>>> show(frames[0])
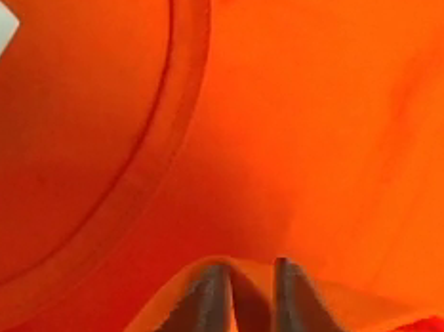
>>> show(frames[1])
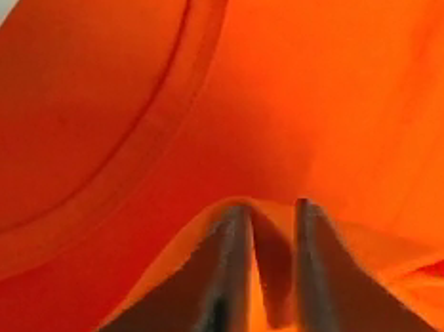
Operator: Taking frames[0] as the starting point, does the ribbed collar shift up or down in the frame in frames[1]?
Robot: Up.
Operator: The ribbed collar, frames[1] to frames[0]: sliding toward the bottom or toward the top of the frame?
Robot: Toward the bottom.
